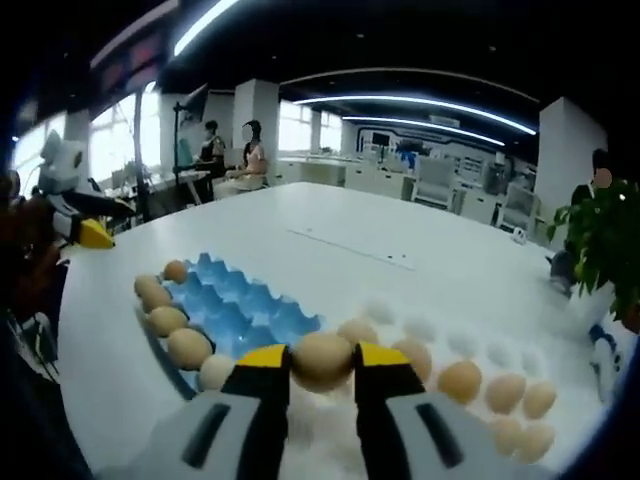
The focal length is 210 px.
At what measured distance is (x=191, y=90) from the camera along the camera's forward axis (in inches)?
112.80

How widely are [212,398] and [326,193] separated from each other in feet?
2.959

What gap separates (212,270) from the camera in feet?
0.920

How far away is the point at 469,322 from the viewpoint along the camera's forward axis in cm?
22.9

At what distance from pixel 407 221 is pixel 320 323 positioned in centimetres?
52.0

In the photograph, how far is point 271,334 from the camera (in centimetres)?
18.3

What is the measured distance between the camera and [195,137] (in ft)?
10.982

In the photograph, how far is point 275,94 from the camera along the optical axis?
3.562 meters

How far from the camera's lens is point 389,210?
2.336ft

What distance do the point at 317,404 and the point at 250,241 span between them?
36.3cm

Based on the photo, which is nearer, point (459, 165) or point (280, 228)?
point (280, 228)

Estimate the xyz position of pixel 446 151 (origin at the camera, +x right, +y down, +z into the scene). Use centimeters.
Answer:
(396.0, -308.3, 536.1)

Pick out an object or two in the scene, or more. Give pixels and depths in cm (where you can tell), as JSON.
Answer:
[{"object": "brown egg", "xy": [321, 357], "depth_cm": 10.1}, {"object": "blue egg tray", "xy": [236, 309], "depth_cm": 20.3}, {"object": "white tray", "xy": [483, 402]}]

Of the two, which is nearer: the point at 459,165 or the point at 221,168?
the point at 221,168

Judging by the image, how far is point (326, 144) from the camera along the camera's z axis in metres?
6.235

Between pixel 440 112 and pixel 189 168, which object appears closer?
pixel 189 168

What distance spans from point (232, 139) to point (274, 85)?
1517 mm

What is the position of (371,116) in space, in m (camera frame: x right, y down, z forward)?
(1.554, -4.195, 5.636)
